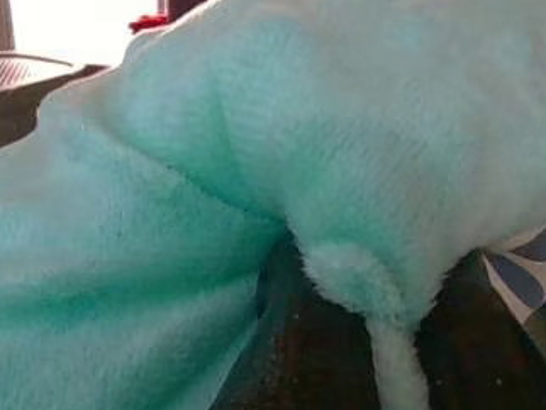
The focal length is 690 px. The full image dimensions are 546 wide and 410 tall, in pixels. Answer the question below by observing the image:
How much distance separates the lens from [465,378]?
0.061 metres

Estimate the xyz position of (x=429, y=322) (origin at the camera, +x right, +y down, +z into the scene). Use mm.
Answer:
(16, 12, 67)

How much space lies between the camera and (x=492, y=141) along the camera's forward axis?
8.0cm

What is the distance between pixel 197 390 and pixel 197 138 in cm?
3.3

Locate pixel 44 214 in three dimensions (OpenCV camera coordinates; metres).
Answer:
(-0.032, 0.001, 0.098)

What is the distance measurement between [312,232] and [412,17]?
36mm

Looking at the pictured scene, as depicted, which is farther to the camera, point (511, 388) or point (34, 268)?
point (34, 268)

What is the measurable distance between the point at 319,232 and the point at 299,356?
1.6cm

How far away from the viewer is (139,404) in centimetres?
8.5

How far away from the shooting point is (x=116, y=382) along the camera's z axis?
8.4cm

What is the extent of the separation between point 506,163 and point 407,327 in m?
0.026

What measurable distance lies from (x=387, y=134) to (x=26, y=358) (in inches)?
2.02

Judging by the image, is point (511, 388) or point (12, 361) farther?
point (12, 361)

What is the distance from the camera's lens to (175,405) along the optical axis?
0.286 ft

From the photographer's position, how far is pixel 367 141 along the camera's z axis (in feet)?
0.243

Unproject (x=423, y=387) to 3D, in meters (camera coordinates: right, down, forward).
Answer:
(0.014, 0.017, 0.064)

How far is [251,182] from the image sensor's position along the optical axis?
87 mm

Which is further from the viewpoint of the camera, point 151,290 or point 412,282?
point 151,290

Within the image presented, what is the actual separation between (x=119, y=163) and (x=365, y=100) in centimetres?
3.7

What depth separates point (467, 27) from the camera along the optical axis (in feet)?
0.311

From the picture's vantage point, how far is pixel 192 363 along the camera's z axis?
0.090 metres
